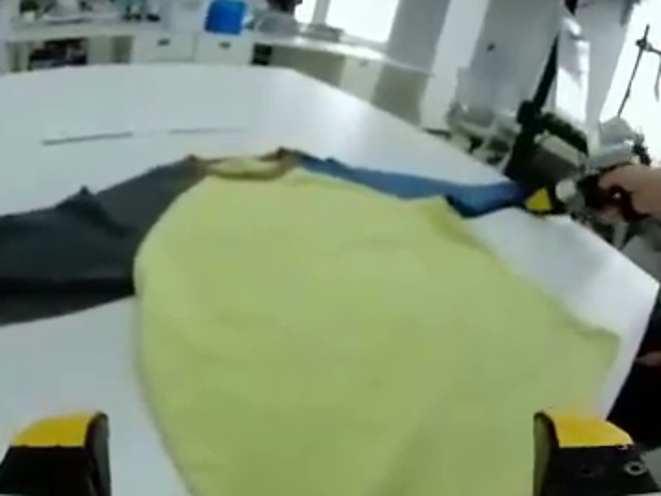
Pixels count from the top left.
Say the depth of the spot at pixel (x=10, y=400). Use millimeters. ~142 millimeters
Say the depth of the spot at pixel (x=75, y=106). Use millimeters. ~522 millimeters
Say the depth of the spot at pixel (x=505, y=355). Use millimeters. ~263 millimeters
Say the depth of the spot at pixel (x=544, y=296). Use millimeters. ~347 millimeters
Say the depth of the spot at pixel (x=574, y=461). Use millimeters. ~73 millimeters
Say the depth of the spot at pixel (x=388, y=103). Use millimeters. ~3802 millimeters
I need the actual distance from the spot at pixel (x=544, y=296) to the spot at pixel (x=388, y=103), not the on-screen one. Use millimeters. ~3795 millimeters
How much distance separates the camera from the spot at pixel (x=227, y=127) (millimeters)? ~552 millimeters
